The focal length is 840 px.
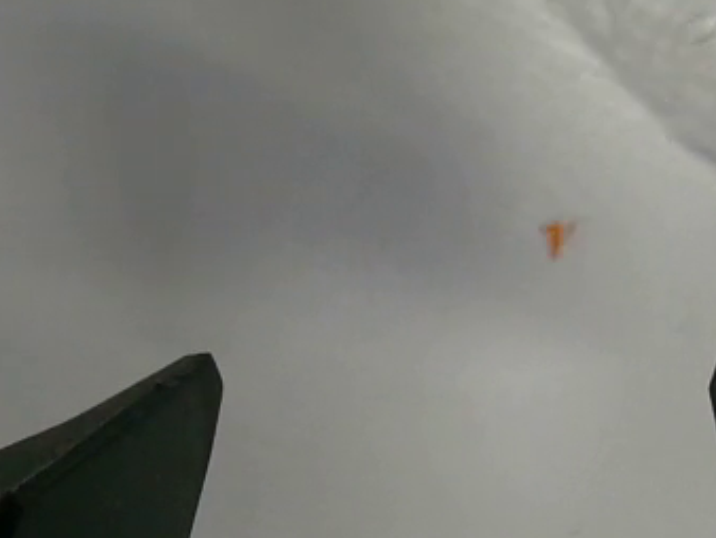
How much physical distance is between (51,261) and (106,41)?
0.220 feet

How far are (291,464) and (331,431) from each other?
19mm

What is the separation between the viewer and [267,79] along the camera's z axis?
0.23 m

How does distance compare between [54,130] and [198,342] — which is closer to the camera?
[54,130]

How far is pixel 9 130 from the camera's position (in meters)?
0.24

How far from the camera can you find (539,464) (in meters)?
0.28

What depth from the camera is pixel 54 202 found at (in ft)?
0.81

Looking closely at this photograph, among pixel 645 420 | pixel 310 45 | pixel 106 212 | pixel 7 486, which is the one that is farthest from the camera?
pixel 645 420

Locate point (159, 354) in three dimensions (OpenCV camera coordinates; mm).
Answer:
(-60, 26, 265)

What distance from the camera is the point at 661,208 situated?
0.24 metres

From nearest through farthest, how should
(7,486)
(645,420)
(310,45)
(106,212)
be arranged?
(7,486) → (310,45) → (106,212) → (645,420)

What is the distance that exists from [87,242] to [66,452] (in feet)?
0.51

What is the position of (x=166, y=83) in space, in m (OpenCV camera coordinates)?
(-0.051, -0.050, 0.233)

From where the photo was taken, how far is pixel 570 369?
0.26m

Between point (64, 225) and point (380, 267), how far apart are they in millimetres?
91

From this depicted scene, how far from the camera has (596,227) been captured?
244 millimetres

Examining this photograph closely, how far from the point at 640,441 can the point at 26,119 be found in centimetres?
21.2

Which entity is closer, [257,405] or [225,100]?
[225,100]

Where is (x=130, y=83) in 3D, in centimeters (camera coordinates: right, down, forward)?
(-6.1, -5.0, 23.3)

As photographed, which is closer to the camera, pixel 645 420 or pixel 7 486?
pixel 7 486

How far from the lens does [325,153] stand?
238 millimetres

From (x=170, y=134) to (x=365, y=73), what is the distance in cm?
5.7

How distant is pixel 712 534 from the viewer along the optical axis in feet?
0.94
